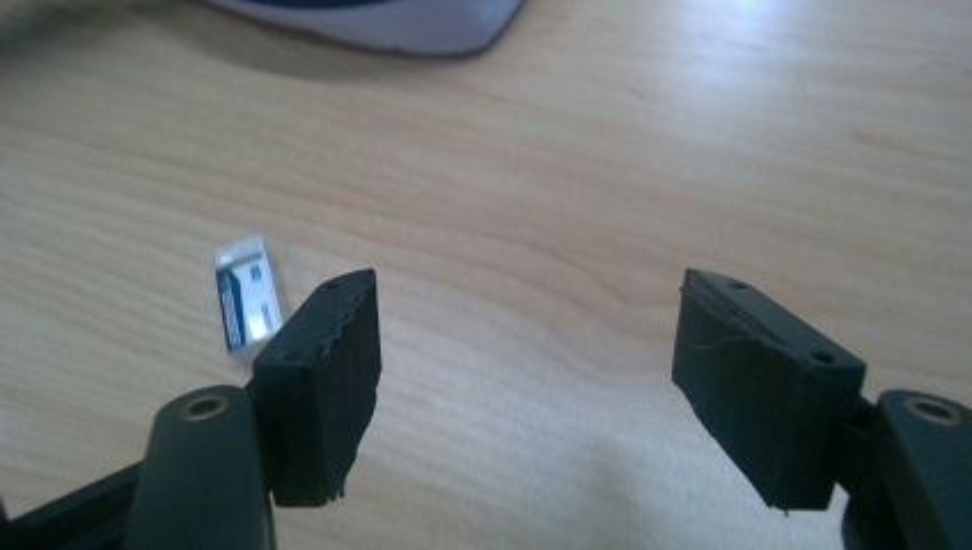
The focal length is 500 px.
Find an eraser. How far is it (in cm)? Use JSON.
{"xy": [244, 271], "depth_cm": 16.6}
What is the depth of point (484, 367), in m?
0.155
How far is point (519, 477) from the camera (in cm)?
13.7
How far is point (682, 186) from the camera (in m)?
0.191
